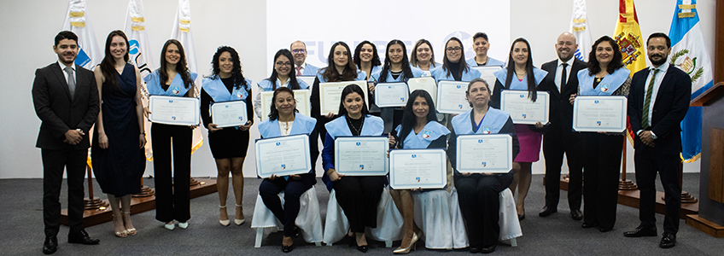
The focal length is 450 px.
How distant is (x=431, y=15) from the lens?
6.14m

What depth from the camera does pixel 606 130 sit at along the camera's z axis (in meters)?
3.54

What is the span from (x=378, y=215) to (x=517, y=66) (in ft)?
6.00

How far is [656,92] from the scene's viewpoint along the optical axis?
337cm

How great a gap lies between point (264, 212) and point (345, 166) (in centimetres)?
71

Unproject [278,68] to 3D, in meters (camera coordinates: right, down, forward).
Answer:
(-0.73, -0.52, 3.99)

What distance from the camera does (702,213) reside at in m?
3.68

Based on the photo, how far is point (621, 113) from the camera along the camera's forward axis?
3.49 meters

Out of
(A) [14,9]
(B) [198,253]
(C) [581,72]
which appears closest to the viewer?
(B) [198,253]

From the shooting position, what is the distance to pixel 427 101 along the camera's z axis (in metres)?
3.26

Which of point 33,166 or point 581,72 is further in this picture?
point 33,166

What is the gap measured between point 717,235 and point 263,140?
347 cm

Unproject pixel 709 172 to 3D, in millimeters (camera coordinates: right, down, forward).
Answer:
(2704, 349, 3545)

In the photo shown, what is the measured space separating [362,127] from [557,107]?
1822 mm

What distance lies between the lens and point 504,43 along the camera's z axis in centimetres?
611

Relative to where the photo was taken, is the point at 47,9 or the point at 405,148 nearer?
the point at 405,148

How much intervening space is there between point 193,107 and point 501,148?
7.98 ft

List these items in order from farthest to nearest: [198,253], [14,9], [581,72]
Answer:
[14,9] > [581,72] > [198,253]

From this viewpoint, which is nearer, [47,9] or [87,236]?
[87,236]

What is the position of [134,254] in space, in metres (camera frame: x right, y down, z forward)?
(-1.61, 0.90, 3.22)

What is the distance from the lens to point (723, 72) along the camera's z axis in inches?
197

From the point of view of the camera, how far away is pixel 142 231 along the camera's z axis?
384cm

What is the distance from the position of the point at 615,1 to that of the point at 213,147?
19.2 ft
